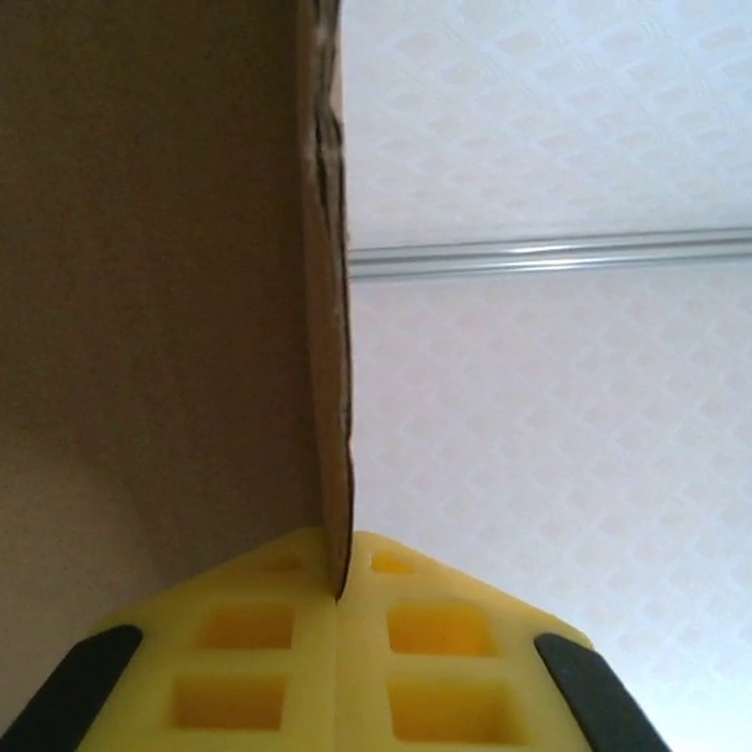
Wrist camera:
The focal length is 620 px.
**Could you tell me how far to the left or right the brown cardboard paper box located at column 155, row 453 is from the fingers?**
3.6 centimetres to the left

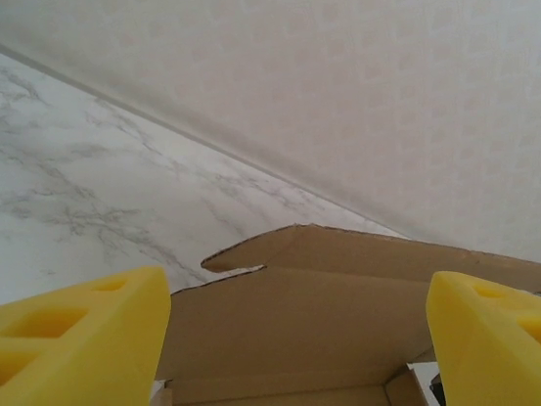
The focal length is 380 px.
**Could you tell me how far to the left or right the cardboard located at column 324, row 325 is from the fingers?**
1.8 centimetres to the right

